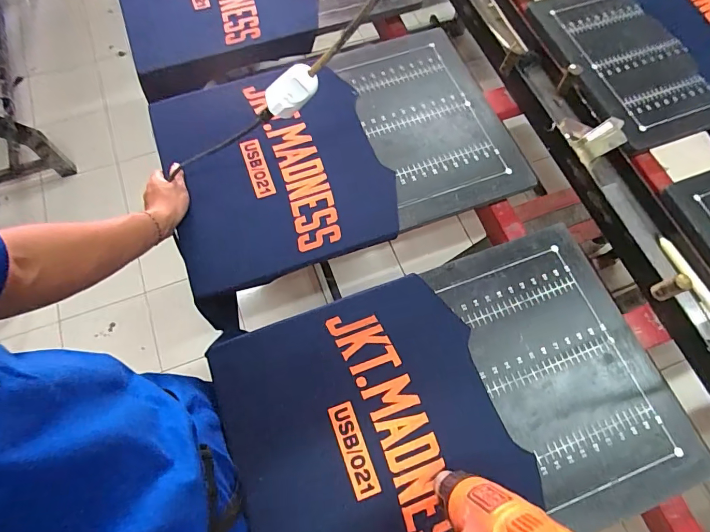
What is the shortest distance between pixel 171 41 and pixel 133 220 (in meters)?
0.500

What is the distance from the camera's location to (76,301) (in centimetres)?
155.0

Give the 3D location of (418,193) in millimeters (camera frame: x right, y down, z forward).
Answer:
(109, -124, 703)

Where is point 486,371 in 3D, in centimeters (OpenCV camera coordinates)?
(19.0, 15.3, 59.2)

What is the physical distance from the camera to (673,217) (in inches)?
27.26

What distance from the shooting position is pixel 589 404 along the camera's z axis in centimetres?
58.0

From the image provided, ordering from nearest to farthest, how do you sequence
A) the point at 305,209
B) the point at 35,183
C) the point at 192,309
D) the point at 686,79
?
1. the point at 305,209
2. the point at 686,79
3. the point at 192,309
4. the point at 35,183

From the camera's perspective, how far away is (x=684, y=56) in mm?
833

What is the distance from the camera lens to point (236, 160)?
2.415ft

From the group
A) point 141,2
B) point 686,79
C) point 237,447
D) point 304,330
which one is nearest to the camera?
point 237,447

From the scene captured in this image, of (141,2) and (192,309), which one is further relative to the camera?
(192,309)

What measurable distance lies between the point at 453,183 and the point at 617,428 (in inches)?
17.18

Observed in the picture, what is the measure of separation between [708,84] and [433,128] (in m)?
0.573

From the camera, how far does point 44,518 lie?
0.240m

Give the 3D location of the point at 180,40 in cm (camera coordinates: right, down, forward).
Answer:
(-36.1, -46.8, 85.0)

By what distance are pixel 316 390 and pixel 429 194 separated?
370 mm

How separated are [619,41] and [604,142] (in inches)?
11.22

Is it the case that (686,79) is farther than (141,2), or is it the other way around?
(141,2)

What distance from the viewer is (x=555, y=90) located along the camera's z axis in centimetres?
79.1

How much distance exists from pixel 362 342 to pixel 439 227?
3.557 feet

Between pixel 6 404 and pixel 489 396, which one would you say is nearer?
pixel 6 404

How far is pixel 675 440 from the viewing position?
1.848 feet

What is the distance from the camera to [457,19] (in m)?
2.075
